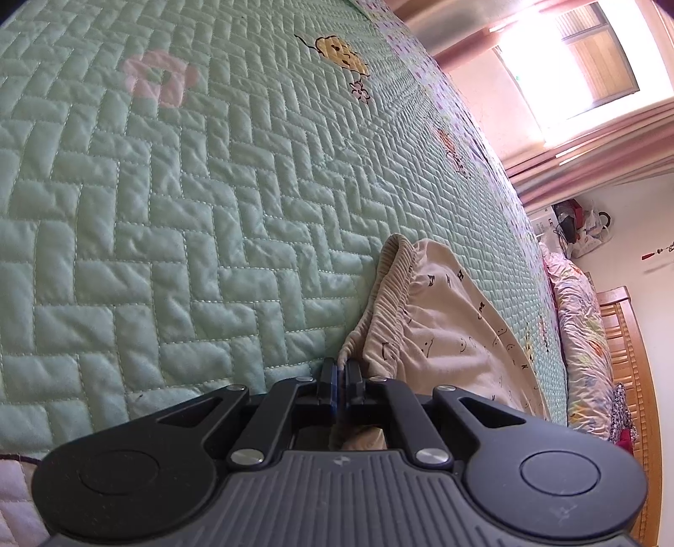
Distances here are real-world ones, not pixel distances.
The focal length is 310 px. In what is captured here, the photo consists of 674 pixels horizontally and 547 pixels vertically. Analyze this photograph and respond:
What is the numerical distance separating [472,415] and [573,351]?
1403mm

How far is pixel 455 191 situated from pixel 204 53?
372 millimetres

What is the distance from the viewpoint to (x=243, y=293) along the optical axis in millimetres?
133

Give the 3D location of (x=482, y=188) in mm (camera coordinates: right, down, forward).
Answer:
(322, -233, 639)

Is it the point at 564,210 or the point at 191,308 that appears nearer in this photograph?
the point at 191,308

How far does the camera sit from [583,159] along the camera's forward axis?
1691 mm

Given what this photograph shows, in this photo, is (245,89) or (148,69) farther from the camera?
(245,89)

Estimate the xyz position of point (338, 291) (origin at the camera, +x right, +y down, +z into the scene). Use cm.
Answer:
(-0.1, 0.1, 18.0)

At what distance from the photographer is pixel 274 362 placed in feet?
0.442

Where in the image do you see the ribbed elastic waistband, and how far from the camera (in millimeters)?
(388, 286), 199 millimeters

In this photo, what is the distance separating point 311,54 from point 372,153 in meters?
0.126

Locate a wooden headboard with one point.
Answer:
(632, 358)

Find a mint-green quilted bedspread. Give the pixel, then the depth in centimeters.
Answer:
[177, 219], 11.7 centimeters

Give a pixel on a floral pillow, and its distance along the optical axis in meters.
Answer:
(585, 336), 1.112 meters

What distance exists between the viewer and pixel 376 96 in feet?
1.053

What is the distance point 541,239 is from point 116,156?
2.544 metres

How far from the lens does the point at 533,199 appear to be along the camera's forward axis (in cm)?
207.3

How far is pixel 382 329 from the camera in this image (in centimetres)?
18.0

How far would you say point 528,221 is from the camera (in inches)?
55.63

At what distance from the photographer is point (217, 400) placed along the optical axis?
0.273ft
